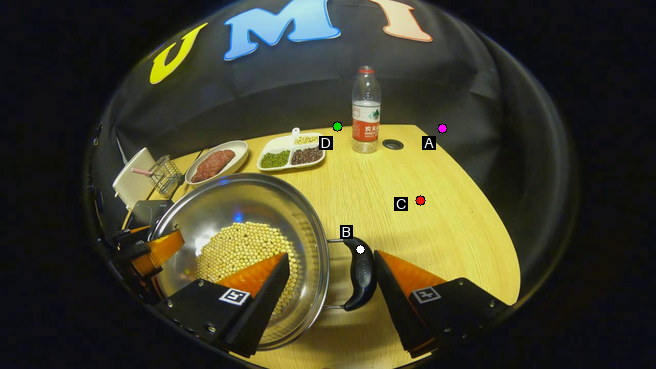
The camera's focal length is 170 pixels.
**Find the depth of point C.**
It's about 0.239 m away.

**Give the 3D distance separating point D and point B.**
My estimate is 0.443 m.

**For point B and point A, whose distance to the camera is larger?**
That would be point A.

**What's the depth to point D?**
Roughly 0.478 m.

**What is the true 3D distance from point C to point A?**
Straight line: 0.408 m.

